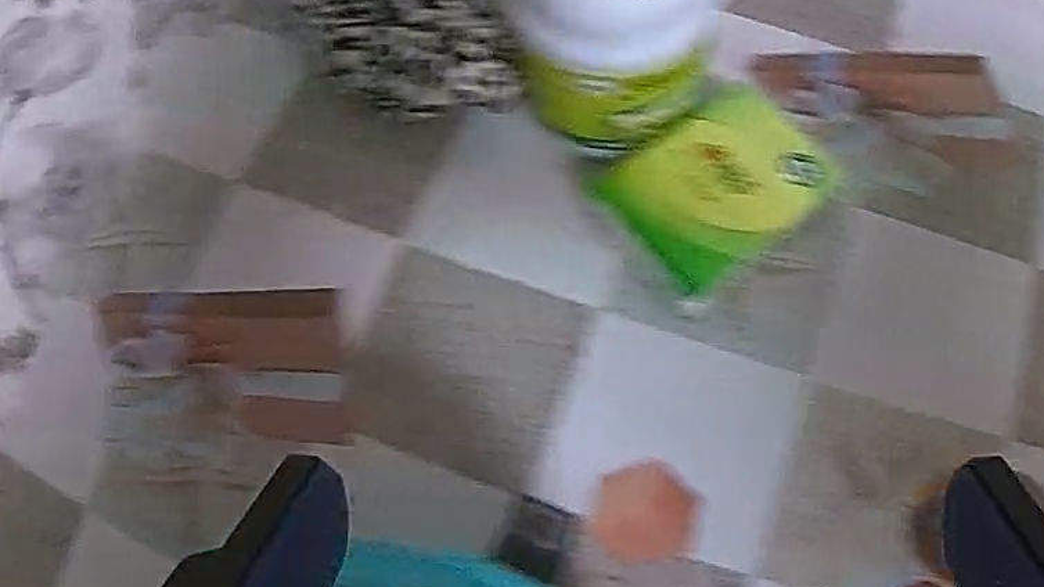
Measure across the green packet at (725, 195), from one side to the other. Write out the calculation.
True size: about 4.7 cm
Edges: (674, 127), (766, 249)
Size in pixels = sqrt((766 - 674)^2 + (249 - 127)^2) = 153 px
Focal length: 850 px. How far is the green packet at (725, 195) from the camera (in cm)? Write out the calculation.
Depth = focal length * true size / size in pixels = 850 * 4.7 / 153 = 26.1 cm
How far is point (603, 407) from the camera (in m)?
0.24
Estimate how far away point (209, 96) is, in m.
0.28
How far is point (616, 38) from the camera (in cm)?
21.5
